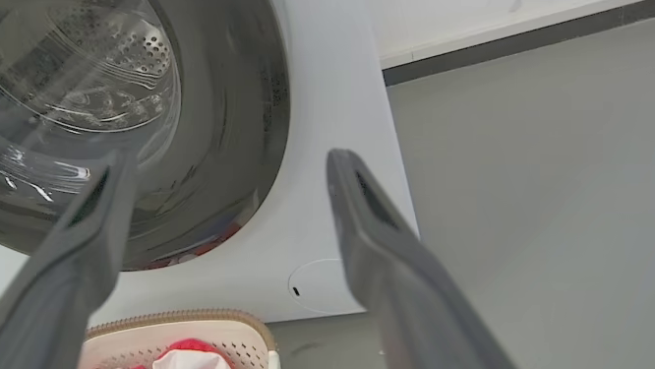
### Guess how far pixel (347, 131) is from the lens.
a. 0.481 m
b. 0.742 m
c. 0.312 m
a

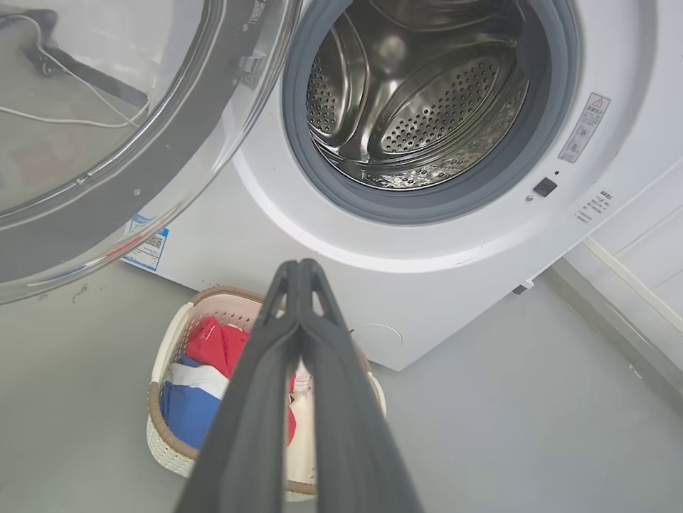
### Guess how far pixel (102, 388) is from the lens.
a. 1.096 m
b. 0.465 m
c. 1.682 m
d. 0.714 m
b

